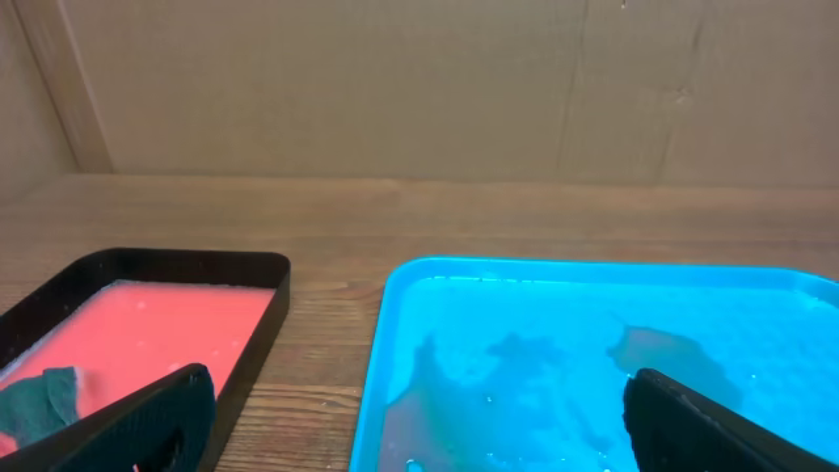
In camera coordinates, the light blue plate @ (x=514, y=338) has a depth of 337 millimeters.
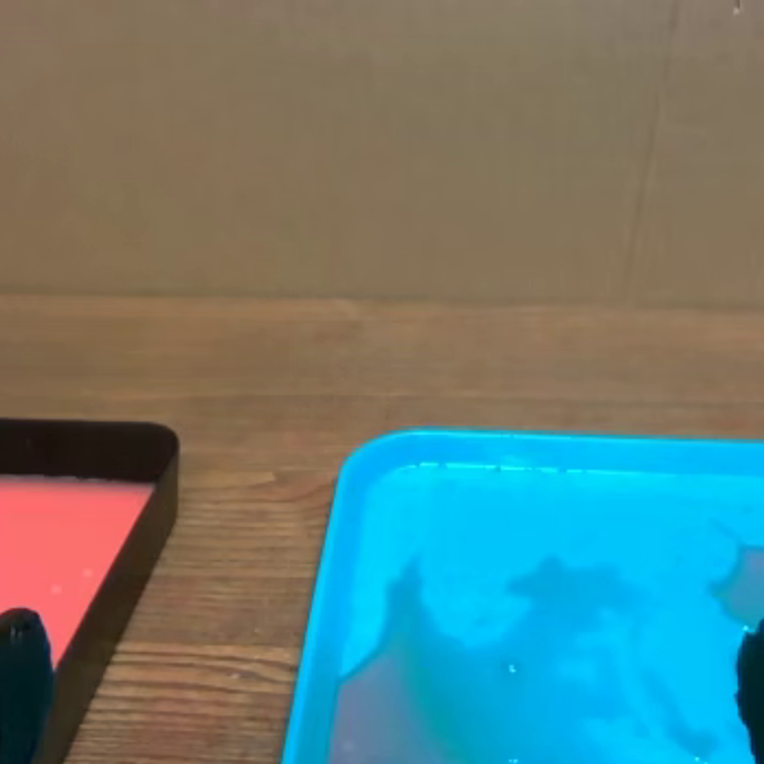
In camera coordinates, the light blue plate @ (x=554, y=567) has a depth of 337 millimeters.
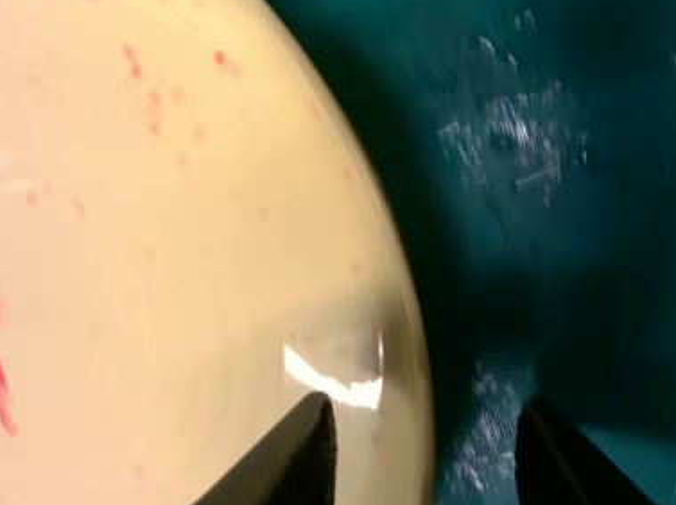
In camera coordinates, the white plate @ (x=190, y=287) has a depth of 111 millimeters.
